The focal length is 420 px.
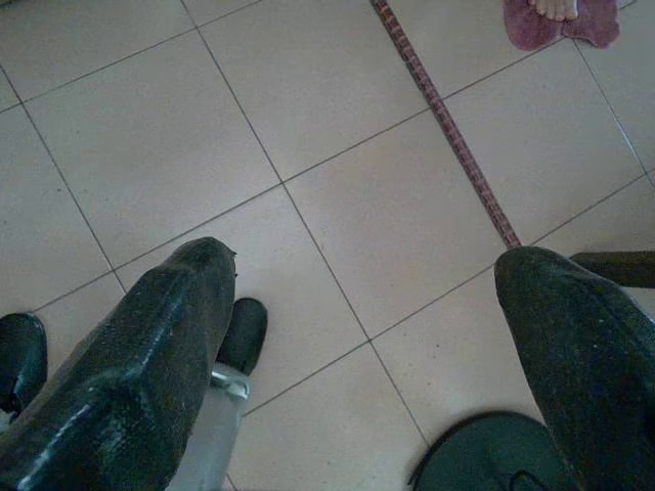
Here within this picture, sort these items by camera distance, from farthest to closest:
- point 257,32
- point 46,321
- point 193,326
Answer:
point 257,32, point 46,321, point 193,326

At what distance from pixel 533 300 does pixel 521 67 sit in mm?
841

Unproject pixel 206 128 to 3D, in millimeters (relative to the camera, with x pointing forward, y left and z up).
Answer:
(679, 202, 188)

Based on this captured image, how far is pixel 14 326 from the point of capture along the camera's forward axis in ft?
1.962

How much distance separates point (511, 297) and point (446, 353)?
667 mm

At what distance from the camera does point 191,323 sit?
0.072 meters

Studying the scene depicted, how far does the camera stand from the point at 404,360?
2.293ft

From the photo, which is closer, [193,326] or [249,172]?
[193,326]

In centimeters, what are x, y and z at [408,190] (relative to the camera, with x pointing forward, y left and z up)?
(72.4, -14.6, 8.9)

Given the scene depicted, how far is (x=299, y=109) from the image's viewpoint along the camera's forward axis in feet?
2.314

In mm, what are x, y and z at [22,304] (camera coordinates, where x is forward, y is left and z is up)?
(611, 463, -97)

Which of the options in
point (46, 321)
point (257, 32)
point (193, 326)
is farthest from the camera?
point (257, 32)

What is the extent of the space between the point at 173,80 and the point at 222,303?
0.688m

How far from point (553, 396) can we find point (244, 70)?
722mm

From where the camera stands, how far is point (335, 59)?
0.721m

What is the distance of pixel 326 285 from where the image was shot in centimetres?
69.2

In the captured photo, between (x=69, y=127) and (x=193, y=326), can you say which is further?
(x=69, y=127)

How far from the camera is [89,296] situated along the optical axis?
2.064 feet

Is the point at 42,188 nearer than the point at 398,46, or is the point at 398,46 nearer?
the point at 42,188

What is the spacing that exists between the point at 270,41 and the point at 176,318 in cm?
73.7

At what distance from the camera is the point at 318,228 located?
69.7 centimetres

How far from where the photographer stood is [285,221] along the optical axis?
2.264 feet

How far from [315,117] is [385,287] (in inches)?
12.65
